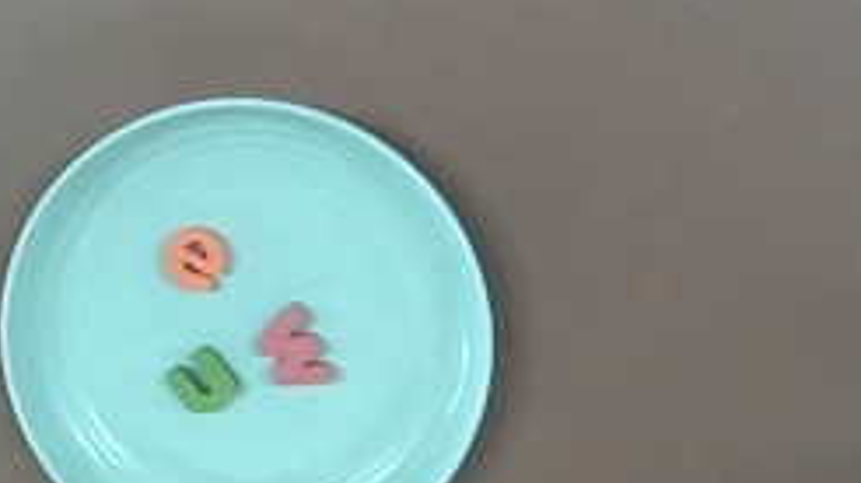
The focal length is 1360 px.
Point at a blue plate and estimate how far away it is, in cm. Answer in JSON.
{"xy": [274, 481], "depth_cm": 57.7}
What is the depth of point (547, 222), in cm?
55.4
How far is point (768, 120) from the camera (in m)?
0.541
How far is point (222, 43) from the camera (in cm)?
54.7
